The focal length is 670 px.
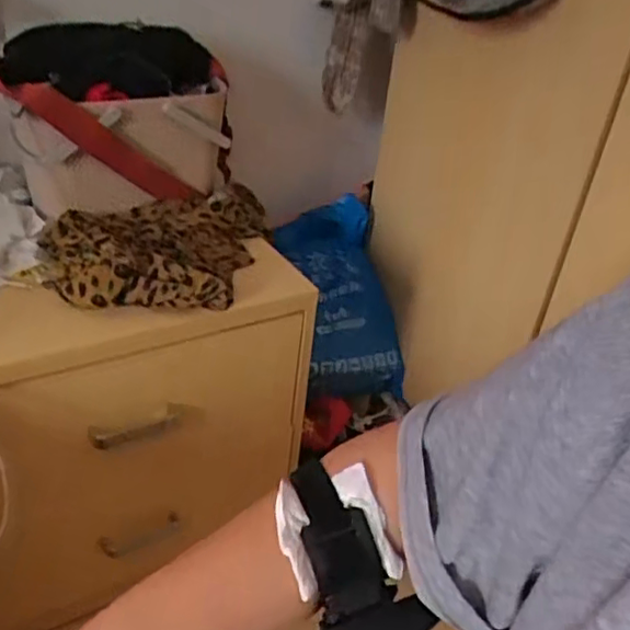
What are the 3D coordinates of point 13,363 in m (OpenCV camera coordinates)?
(-0.301, 0.048, 0.666)

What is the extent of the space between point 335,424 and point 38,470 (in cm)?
52.4

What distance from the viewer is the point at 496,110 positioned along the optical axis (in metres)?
1.024

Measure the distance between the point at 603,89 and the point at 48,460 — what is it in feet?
3.256

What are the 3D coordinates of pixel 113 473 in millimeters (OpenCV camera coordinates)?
(-246, 194, 813)

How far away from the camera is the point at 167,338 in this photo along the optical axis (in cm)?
75.6

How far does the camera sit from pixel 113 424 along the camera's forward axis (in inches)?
29.75

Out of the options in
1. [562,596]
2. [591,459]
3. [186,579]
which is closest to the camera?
[591,459]

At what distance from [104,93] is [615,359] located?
2.267 feet

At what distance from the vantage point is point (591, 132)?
3.905ft

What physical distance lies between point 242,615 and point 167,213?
1.996 ft

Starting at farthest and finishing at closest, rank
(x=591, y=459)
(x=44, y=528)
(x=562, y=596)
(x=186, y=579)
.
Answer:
1. (x=44, y=528)
2. (x=186, y=579)
3. (x=562, y=596)
4. (x=591, y=459)

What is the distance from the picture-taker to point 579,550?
25.5cm

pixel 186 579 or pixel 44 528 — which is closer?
pixel 186 579

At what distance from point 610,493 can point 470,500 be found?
0.080 metres

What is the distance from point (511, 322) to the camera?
153.5 centimetres

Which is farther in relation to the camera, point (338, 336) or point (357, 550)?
point (338, 336)

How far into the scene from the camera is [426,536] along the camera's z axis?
32.9 centimetres

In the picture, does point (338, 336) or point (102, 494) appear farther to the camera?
point (338, 336)

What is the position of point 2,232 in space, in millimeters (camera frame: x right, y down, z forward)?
(-379, -100, 812)

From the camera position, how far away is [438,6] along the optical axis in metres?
0.811

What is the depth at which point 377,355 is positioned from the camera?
1165 millimetres

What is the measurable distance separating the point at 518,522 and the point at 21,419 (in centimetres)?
57.7
